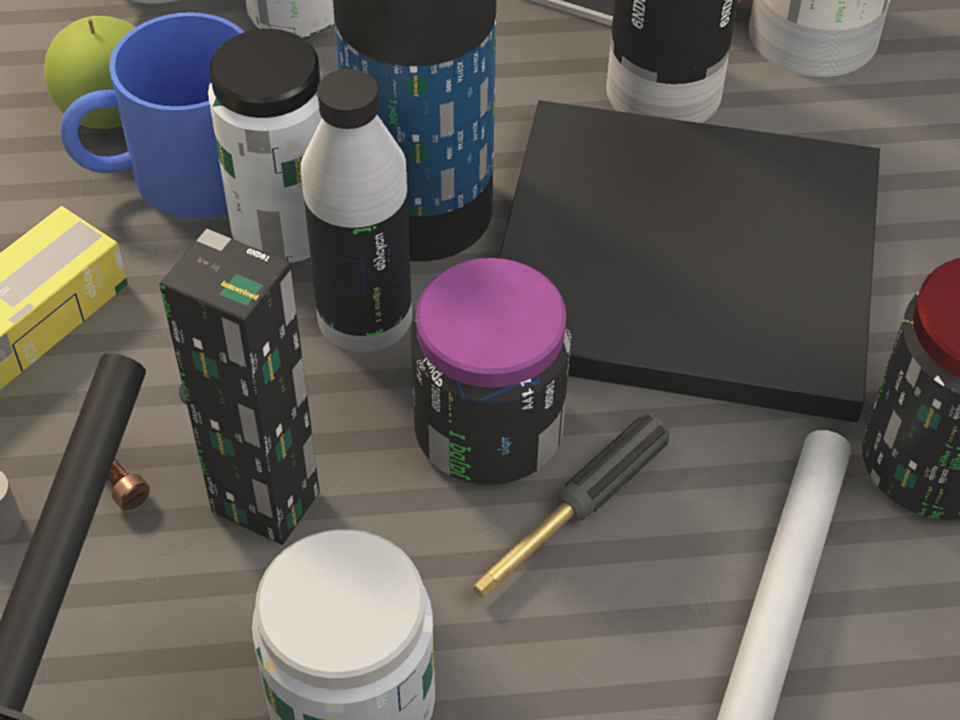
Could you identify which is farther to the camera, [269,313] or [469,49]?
[469,49]

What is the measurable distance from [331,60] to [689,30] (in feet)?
0.816

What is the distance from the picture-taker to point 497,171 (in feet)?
3.335

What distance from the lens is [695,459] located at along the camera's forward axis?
0.883 meters

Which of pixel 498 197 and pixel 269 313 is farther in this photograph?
pixel 498 197

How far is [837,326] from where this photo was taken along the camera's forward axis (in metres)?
0.915

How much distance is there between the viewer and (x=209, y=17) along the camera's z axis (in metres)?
0.967

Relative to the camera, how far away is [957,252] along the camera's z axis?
978 millimetres

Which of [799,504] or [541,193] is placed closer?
[799,504]

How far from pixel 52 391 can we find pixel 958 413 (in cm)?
49.0

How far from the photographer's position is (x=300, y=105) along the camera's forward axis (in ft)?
2.868

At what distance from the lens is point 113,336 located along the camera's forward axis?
933mm

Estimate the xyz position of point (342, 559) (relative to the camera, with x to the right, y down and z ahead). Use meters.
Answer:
(-0.062, 0.090, 0.727)

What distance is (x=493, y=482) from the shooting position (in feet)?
2.833

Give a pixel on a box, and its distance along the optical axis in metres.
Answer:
(703, 255), 0.947 metres

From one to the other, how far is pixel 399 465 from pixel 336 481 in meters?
0.035

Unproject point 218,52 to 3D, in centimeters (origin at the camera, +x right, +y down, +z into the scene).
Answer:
(-14.3, -16.8, 88.3)

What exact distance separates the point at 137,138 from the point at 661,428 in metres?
0.352

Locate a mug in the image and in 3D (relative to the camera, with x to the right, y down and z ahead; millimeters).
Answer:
(158, 133), at (-186, -131, 936)
